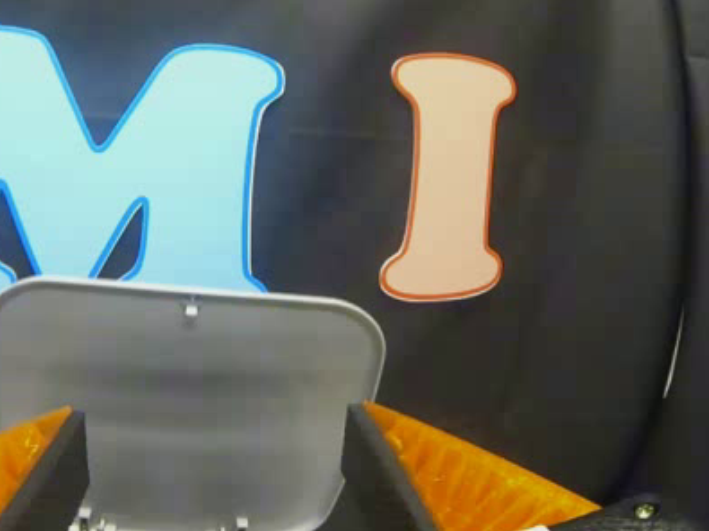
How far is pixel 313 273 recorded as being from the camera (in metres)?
0.541

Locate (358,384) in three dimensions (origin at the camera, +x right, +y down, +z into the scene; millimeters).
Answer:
(4, 64, 266)

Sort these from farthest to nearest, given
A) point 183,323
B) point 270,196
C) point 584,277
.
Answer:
point 584,277, point 270,196, point 183,323

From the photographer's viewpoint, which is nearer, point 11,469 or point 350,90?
point 11,469

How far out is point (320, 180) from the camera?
52.6 cm

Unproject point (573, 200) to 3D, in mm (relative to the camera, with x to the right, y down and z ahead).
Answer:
(265, -76, 647)

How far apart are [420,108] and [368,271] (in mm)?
191

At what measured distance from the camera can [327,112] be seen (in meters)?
0.518

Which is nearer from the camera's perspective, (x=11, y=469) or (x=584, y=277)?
(x=11, y=469)

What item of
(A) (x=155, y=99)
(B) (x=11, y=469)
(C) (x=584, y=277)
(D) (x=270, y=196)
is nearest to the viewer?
(B) (x=11, y=469)

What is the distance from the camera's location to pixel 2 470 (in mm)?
104

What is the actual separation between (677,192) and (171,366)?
2.306 feet

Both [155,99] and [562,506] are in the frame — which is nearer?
[562,506]

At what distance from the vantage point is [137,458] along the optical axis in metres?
0.246

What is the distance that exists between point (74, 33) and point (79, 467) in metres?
0.451

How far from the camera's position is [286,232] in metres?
0.521

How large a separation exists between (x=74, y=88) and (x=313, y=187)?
241 millimetres

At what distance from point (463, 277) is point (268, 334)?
39.9cm

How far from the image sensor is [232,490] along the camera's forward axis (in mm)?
271

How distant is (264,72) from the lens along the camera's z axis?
0.487 meters

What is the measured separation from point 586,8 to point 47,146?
0.655 metres

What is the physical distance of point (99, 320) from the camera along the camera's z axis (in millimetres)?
213

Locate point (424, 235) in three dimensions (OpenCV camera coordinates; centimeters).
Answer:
(7.2, -3.2, 58.1)
